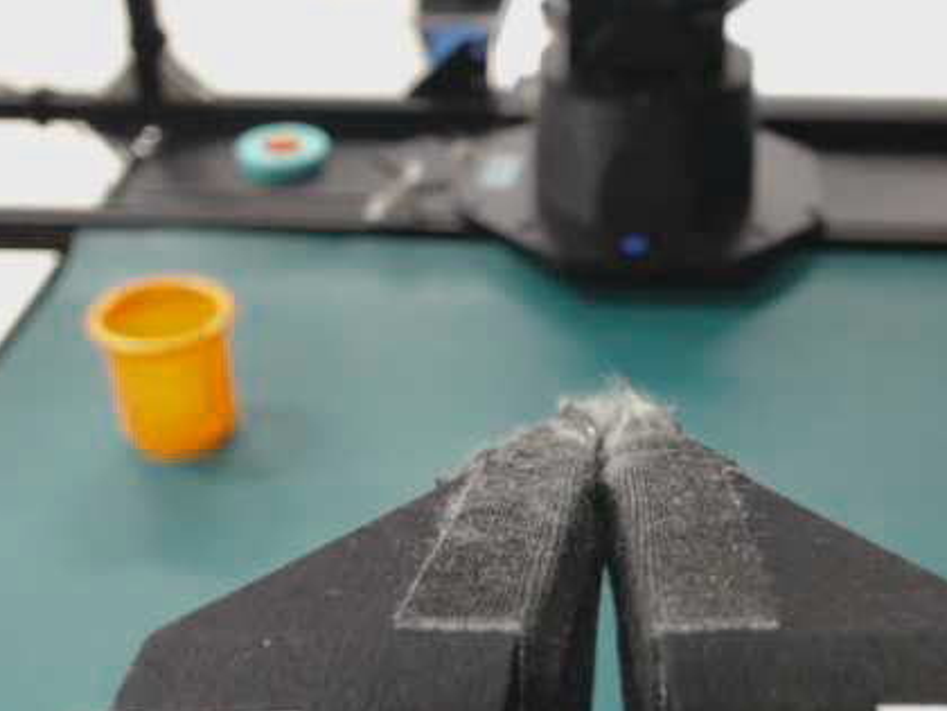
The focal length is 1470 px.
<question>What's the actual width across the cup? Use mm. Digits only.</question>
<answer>50</answer>
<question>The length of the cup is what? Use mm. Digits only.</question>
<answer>78</answer>
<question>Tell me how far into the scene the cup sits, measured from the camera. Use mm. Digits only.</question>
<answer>602</answer>
